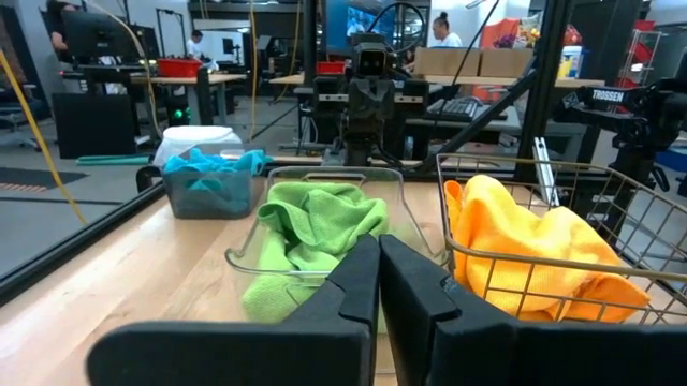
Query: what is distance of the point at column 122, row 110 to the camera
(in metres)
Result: 4.078
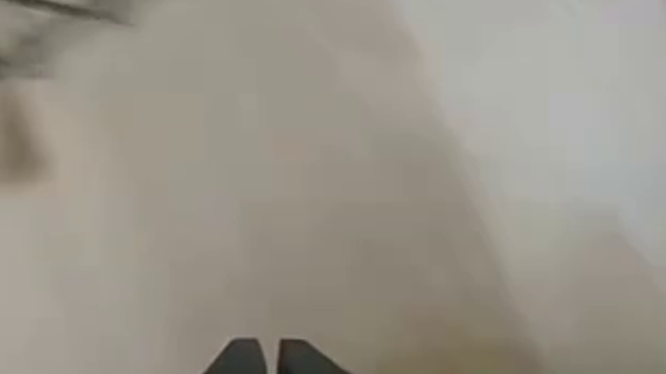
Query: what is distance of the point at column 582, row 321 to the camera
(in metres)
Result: 0.165
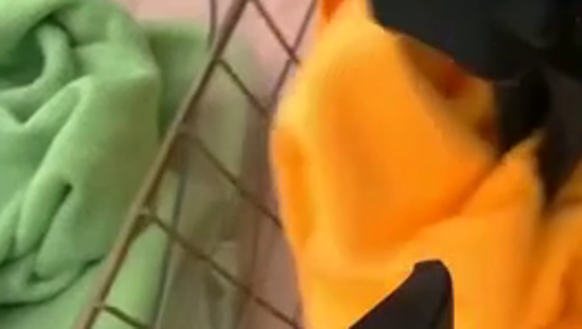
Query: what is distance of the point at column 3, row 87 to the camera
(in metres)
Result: 0.333
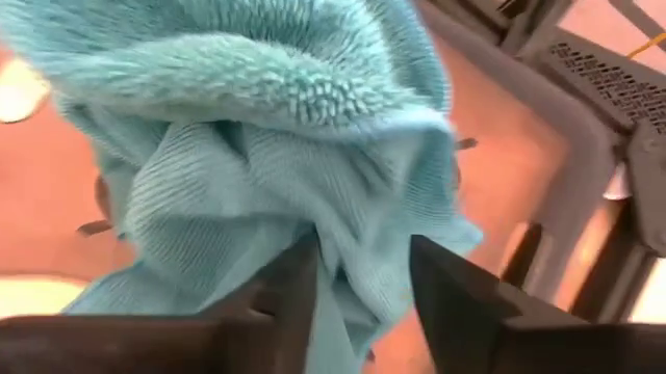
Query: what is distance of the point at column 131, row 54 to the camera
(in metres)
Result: 0.095
